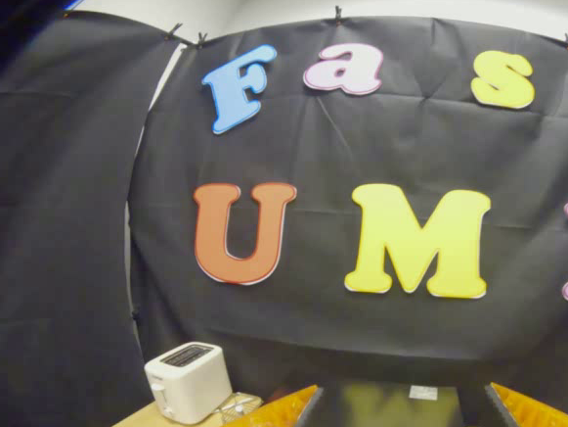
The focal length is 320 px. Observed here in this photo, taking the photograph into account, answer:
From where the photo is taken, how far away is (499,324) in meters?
0.57

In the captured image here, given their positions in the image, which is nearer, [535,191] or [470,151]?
[535,191]

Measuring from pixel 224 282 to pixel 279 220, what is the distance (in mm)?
247

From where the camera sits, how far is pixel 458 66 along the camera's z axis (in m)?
0.74

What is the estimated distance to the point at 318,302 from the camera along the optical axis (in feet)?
2.48

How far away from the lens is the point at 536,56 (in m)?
0.64

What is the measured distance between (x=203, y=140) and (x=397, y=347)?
3.000 feet

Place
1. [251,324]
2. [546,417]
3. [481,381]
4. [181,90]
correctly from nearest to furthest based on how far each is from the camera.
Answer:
[546,417] < [481,381] < [251,324] < [181,90]

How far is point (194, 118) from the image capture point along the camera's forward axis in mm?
1041

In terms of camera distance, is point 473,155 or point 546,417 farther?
point 473,155

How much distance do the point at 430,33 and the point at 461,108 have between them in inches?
14.43

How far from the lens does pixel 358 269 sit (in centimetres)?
74.4

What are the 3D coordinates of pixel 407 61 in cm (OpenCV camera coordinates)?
(30.9, -55.4, 81.3)

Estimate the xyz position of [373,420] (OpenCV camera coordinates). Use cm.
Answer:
(10.5, 34.8, 35.7)

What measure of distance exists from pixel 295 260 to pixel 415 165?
0.42 m

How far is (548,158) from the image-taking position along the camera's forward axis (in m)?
0.59

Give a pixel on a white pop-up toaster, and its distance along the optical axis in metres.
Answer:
(188,382), 0.578 metres

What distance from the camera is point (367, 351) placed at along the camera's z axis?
0.68m
